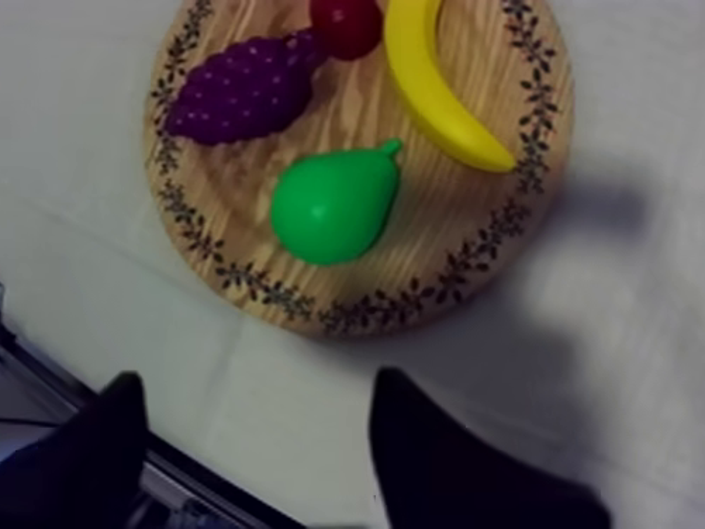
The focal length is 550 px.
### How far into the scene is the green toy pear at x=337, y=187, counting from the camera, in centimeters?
29.6 cm

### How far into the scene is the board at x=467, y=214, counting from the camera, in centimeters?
30.6 cm

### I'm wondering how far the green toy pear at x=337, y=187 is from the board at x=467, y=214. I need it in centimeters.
8.0 cm

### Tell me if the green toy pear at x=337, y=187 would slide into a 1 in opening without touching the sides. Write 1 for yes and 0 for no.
0

